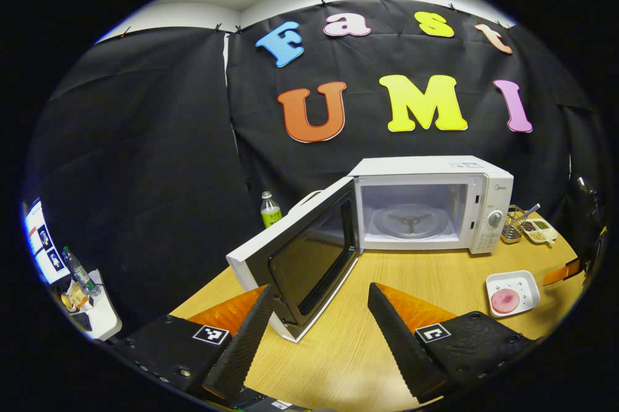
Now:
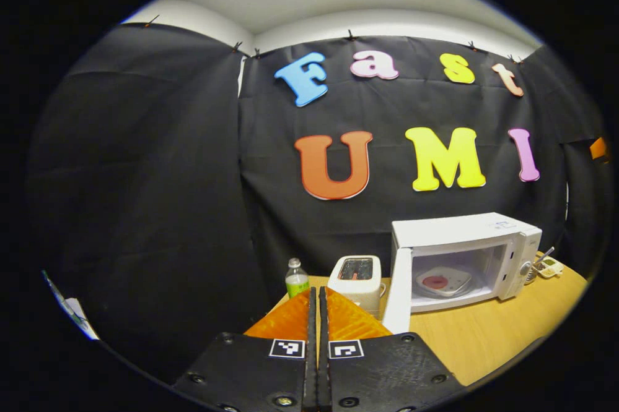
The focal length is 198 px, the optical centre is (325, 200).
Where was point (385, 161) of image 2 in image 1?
[360, 106]
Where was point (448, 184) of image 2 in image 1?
[425, 126]
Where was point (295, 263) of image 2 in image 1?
[267, 195]
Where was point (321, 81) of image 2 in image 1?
[297, 44]
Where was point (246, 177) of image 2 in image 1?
[238, 131]
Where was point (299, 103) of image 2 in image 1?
[279, 64]
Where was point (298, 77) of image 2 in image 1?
[277, 43]
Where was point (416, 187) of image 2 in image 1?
[391, 128]
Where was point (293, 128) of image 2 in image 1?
[275, 86]
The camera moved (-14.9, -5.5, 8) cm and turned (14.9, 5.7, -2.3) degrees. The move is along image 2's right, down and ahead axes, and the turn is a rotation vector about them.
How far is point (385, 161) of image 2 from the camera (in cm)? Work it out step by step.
Match in image 1: (360, 106)
Lens distortion: too large to triangulate
Depth by eye ≈ 69.2 cm
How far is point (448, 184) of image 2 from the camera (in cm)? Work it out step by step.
Match in image 1: (425, 126)
Lens distortion: too large to triangulate
Depth by eye ≈ 65.0 cm
